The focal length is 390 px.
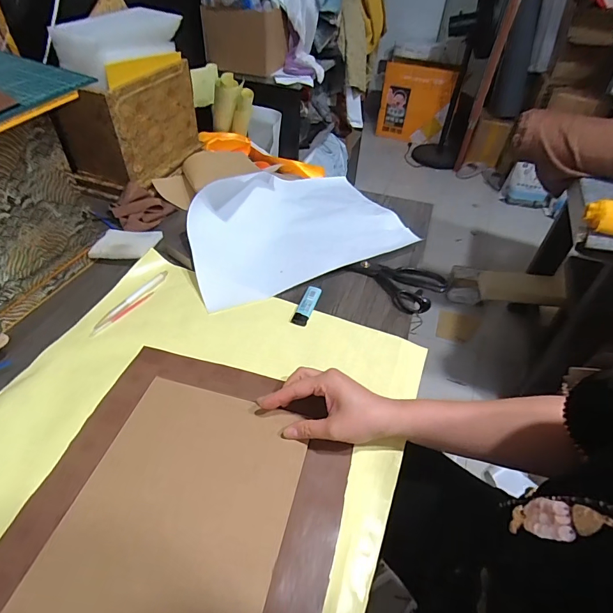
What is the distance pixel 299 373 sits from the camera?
0.48m

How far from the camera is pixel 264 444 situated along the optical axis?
43.8cm

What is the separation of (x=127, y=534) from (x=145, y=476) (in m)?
0.06

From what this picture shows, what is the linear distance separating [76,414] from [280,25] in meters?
1.10

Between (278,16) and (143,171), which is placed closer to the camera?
(143,171)

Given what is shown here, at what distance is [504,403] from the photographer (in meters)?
0.44

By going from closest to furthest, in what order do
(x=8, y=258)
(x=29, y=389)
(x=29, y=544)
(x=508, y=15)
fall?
(x=29, y=544) → (x=29, y=389) → (x=8, y=258) → (x=508, y=15)

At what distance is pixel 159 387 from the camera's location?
1.577 ft

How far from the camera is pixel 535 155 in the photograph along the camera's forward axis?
2.988 feet

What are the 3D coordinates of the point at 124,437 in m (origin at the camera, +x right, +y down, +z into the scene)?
(-0.207, 0.148, 0.438)

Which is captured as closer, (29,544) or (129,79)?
(29,544)

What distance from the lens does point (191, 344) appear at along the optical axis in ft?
1.77

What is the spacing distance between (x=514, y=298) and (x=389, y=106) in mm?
1754

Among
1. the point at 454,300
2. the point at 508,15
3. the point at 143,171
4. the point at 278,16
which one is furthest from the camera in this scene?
the point at 508,15

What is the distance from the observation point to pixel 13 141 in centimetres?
47.5

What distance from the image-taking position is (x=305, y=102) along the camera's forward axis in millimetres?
1370

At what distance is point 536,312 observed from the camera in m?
1.55

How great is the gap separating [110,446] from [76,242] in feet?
1.13

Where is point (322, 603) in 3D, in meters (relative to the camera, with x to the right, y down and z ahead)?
(0.014, 0.262, 0.340)

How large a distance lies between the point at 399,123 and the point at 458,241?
1.13m

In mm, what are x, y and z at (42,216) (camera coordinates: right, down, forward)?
(-369, -125, 540)

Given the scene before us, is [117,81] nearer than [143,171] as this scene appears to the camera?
Yes

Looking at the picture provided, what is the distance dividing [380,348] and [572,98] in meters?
1.95
